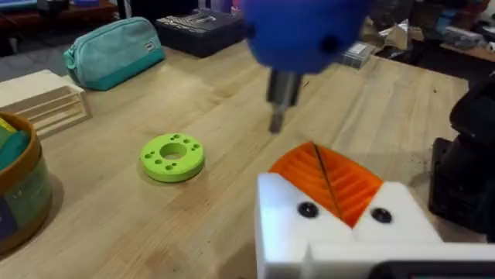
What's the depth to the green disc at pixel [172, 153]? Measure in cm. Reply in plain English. The green disc at pixel [172, 153] has a depth from the camera of 42.2 centimetres.
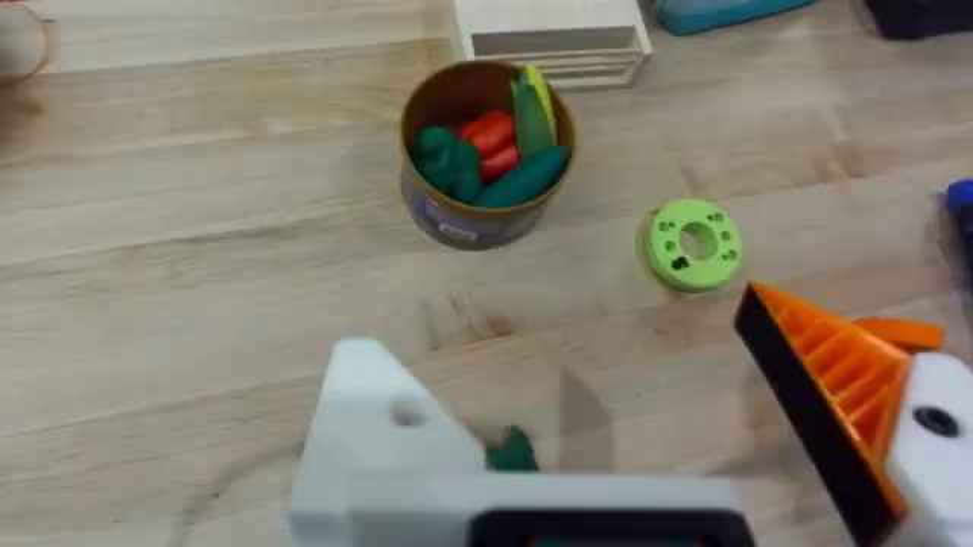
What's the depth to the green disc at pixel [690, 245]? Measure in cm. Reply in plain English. The green disc at pixel [690, 245] has a depth from the camera of 52.9 centimetres.
